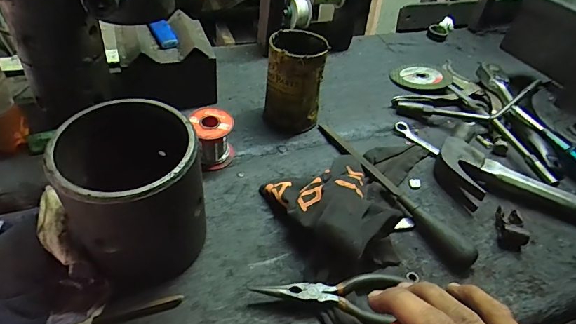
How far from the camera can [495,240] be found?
0.422m

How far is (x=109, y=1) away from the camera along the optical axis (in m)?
0.239

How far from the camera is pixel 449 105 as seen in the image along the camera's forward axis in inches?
25.17

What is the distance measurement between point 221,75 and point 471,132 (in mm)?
381

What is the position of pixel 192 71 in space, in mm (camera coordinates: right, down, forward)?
(-128, -121, 523)

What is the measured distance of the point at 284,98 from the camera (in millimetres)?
498

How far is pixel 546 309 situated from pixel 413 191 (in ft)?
0.570

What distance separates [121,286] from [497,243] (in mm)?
381

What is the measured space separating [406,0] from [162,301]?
2.828ft

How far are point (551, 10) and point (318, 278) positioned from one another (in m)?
0.501

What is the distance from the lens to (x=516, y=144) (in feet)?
1.721

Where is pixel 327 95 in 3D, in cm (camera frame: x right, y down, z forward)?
(6.2, -10.5, 61.8)

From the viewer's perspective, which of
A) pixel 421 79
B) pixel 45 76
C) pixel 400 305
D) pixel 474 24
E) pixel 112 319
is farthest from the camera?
pixel 474 24

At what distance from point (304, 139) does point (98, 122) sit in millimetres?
264

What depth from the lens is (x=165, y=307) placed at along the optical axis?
1.135ft

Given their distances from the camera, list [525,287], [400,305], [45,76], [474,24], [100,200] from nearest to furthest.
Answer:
[400,305], [100,200], [525,287], [45,76], [474,24]

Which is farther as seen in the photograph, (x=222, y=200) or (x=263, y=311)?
(x=222, y=200)

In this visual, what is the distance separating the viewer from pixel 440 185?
0.483m

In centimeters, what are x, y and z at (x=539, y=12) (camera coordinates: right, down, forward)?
(37.2, -22.0, 58.1)

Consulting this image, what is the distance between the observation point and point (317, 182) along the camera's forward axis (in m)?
0.398

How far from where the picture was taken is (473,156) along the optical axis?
491 millimetres

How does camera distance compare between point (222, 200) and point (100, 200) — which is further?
point (222, 200)

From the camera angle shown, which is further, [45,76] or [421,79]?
[421,79]
